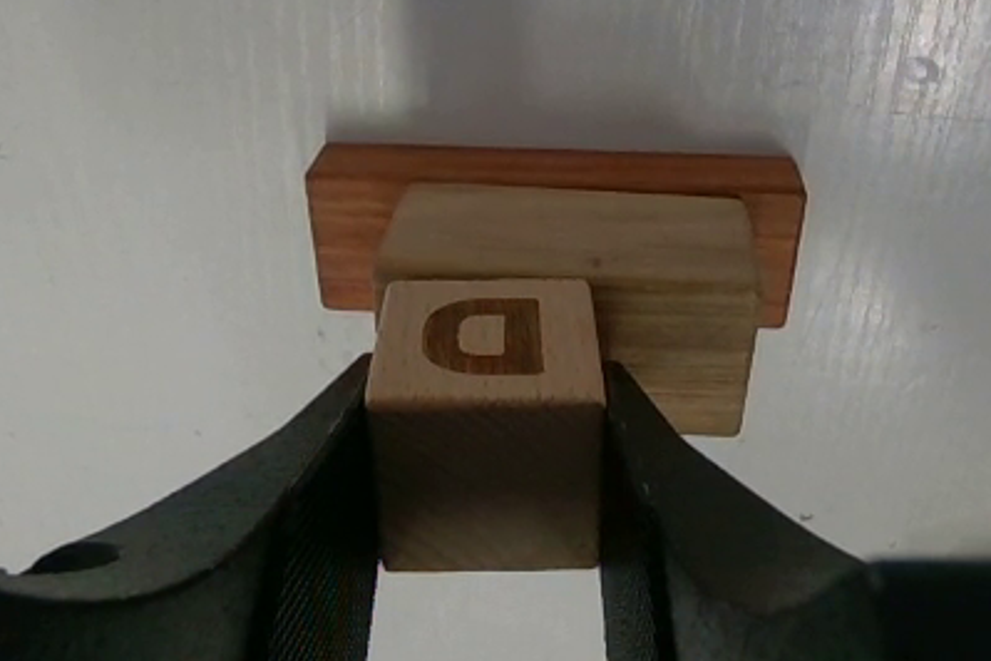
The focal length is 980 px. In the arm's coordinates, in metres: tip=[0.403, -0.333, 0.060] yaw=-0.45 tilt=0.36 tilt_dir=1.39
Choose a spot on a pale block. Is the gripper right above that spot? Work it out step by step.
Pale block: pixel (483, 391)
Spot straight below the gripper: (494, 375)
Offset right in the image ≈ 0.002 m
Offset up in the image ≈ 0.015 m
Image right, in the arm's axes = (cos(yaw), sin(yaw)) = (cos(-0.45), sin(-0.45)) = (0.900, -0.435)
Image up, in the arm's axes = (-sin(yaw), cos(yaw)) = (0.435, 0.900)
Move = offset right * image right + offset up * image up = 0.002 * (0.900, -0.435) + 0.015 * (0.435, 0.900) = (0.008, 0.013) m
New position = tip + move = (0.403, -0.333) + (0.008, 0.013) = (0.411, -0.320) m
Distance to move = sqrt(0.008^2 + 0.013^2) = 0.015 m
Lined up (within 0.02 m)? 0.015 < 0.02, so yes
